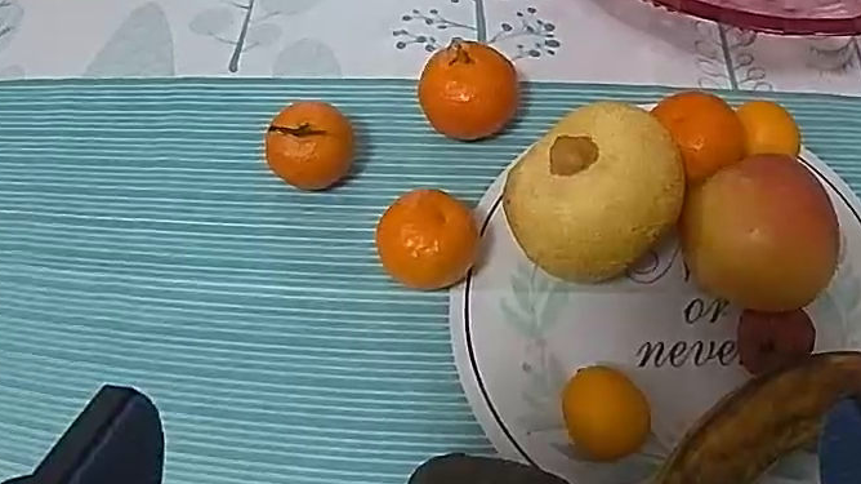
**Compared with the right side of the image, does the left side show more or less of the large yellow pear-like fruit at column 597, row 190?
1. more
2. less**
2

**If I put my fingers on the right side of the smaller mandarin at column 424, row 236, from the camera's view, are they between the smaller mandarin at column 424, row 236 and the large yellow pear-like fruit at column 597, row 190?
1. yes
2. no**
1

